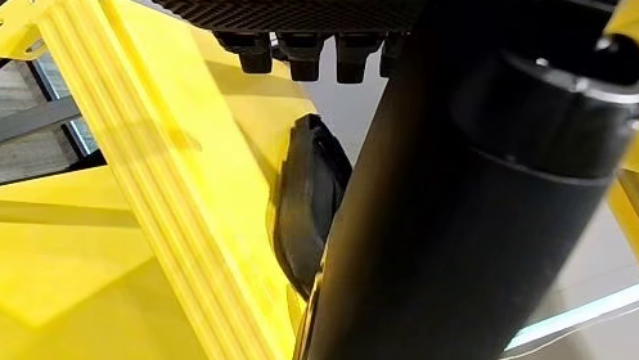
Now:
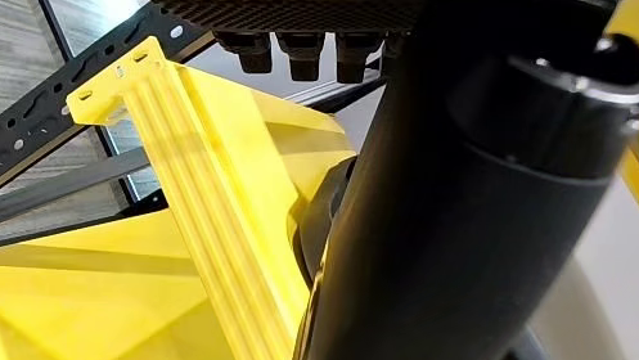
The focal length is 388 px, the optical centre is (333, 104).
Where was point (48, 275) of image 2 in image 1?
out of view
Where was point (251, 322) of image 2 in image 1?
[185, 252]
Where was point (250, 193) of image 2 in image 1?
[182, 125]
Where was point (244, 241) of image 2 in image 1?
[175, 172]
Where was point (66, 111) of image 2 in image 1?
out of view
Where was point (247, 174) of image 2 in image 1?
[180, 106]
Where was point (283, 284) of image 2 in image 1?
[219, 215]
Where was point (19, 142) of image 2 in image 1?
out of view
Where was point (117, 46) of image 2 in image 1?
out of view
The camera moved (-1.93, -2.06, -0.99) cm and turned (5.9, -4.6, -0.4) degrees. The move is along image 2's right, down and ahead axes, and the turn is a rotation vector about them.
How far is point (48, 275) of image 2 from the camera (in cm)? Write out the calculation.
In image 1: out of view, so can't triangulate
Depth ≈ 50.6 cm
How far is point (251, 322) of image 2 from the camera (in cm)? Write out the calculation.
In image 1: (185, 252)
Lens distortion: small
Corrected for the turn = (185, 252) rotated by (-5.9, 4.6, 0.4) degrees = (213, 294)
Disparity in x = 213 - 251 = -38 px
Pixels from centre = 213 - 333 = -120 px
Depth = (focal length × move right - pixels from centre × move ahead) / disparity = (388 × (-1.93) - (-120) × (-0.99)) / (-38) = (-748.84 - 118.8) / (-38) = -867.64 / (-38) = 22.8 cm
